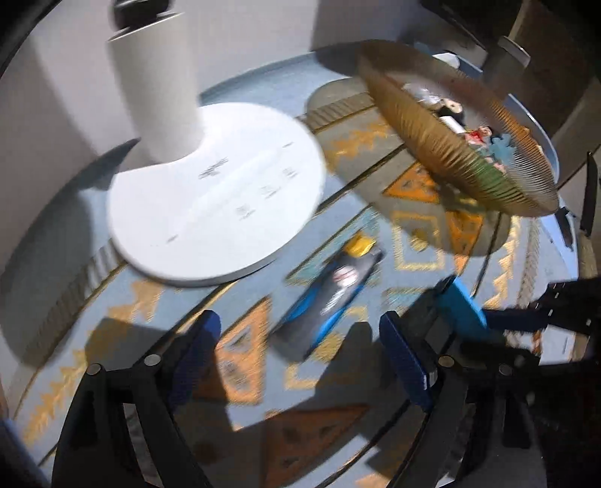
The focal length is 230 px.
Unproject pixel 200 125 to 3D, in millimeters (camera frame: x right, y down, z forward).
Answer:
(-70, -89, 137)

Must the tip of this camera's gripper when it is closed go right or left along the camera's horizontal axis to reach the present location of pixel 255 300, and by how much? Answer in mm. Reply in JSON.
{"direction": "left", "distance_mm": 24}

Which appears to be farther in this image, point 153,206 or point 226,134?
point 226,134

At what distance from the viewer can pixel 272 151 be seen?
5.84 inches

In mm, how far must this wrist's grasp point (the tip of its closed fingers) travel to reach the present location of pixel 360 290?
40

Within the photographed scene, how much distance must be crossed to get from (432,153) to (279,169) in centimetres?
10.7

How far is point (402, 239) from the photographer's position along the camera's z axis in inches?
5.97

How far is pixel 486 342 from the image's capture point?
0.323ft

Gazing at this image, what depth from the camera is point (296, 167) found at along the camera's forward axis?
0.474 feet

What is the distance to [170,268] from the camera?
111mm

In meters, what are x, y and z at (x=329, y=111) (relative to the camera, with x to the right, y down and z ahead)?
(0.032, -0.141, 0.202)

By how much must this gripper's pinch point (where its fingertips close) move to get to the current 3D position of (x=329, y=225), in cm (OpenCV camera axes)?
(2.1, -5.1, 1.9)

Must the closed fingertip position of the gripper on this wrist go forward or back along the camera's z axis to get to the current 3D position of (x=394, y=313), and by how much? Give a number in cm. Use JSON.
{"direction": "back", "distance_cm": 2.6}

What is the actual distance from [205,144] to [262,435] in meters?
0.192

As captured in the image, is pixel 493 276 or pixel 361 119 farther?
pixel 361 119

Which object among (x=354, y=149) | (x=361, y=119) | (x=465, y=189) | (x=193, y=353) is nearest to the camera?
(x=193, y=353)

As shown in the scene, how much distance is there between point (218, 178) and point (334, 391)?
0.144 m

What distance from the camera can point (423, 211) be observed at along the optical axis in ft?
0.540

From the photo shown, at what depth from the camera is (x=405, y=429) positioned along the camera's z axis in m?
0.100

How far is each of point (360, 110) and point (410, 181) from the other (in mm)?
104

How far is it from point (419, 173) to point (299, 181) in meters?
0.121

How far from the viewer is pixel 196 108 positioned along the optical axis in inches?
4.88

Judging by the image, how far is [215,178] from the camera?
13.5cm

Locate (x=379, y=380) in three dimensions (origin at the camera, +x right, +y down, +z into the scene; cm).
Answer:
(4.8, 7.6, 11.3)

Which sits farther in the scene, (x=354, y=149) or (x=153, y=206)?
(x=354, y=149)

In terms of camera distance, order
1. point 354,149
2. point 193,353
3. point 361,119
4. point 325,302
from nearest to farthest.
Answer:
1. point 193,353
2. point 325,302
3. point 354,149
4. point 361,119

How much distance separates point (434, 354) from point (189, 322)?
123 millimetres
